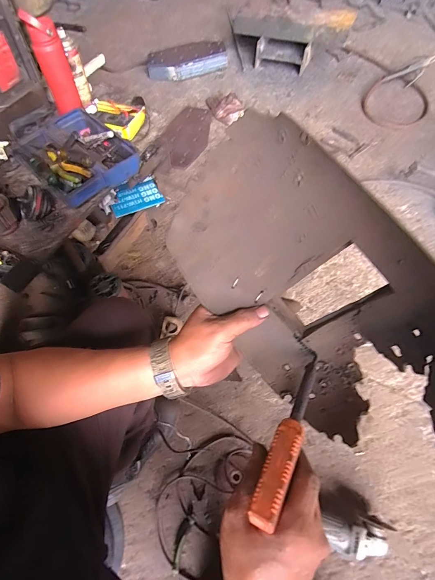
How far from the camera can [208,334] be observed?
32.5 centimetres

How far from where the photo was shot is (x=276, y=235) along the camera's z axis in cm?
33.2

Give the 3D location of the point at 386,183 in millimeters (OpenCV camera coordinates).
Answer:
(633, -409, 1285)

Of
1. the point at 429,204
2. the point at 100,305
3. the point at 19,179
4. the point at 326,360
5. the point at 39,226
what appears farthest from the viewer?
the point at 429,204

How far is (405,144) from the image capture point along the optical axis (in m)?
1.402

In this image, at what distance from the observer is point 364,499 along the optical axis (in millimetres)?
743

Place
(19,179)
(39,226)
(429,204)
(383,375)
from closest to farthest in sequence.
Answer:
(39,226) < (19,179) < (383,375) < (429,204)

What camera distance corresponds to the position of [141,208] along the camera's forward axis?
3.416 ft

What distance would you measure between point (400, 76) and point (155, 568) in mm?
2127

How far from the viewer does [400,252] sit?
0.809 feet

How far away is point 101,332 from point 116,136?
612 millimetres

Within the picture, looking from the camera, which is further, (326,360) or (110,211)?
(110,211)

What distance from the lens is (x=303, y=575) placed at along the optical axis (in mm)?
247

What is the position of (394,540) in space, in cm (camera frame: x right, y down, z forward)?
(37.7, 54.7, 70.8)

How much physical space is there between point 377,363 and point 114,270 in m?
0.839

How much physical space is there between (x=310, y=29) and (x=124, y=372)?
1903mm

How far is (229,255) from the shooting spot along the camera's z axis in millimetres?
354

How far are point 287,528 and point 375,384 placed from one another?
0.733 meters

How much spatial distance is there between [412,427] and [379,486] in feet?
0.571

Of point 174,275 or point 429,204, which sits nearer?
point 174,275

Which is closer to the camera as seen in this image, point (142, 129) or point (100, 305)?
point (100, 305)

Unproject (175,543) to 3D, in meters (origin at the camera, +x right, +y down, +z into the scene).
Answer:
(-0.098, 0.575, 0.674)

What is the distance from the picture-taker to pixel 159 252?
1.068m
